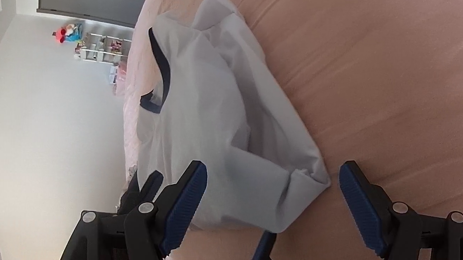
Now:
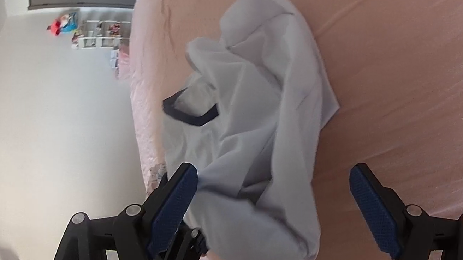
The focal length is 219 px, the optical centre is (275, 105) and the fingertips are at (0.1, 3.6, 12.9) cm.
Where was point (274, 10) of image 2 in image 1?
[223, 13]
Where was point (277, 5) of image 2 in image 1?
[225, 7]
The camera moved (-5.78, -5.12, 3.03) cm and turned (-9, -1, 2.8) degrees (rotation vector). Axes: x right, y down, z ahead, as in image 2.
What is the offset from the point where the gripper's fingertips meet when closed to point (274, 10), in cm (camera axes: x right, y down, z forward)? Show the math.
Match in image 1: (223, 13)
Lens distortion: too large to triangulate
Estimated depth ≈ 16.9 cm
Right of the camera ≈ -0.1 cm
Down from the camera ≈ -7.9 cm
Offset = (right, down, depth) − fingertips = (-0.1, -7.9, 16.9) − (0.1, 3.6, 12.9) = (-0.2, -11.5, 4.0) cm
Between the fingers? no
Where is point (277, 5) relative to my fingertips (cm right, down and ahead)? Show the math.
Match in image 1: (225, 7)
Lens distortion: too large to triangulate
Estimated depth ≈ 16.6 cm
Right of the camera ≈ 0.2 cm
Down from the camera ≈ -8.3 cm
Offset = (right, down, depth) − fingertips = (0.2, -8.3, 16.6) − (0.1, 3.6, 12.9) = (0.1, -11.9, 3.7) cm
Between the fingers? no
